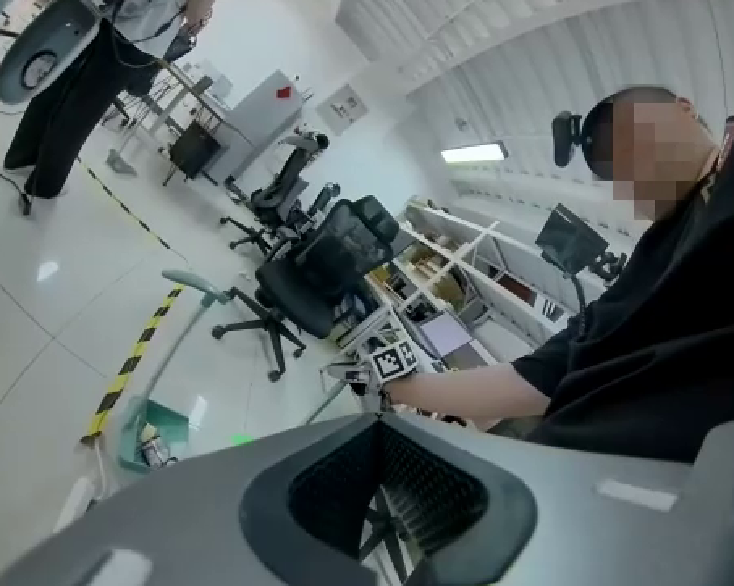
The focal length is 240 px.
Does the dustpan near <165, 428> sit beyond the 41 centimetres mark from the camera? True or false?
Answer: true
How far back from the lens is point <514, 270> in cm? Leave out the unit.
Answer: 241
Of point <343, 255> and point <227, 406>, which sits deeper in the scene?
Answer: point <343, 255>
Out of point <411, 249> and point <282, 281>, which is closer in?
Answer: point <282, 281>
need distance the dustpan near <165, 428> to point <253, 262>
(in cm) Leave out the unit.
Answer: 181
Do you think point <253, 262> or point <222, 299> is closer to the camera?
Answer: point <222, 299>
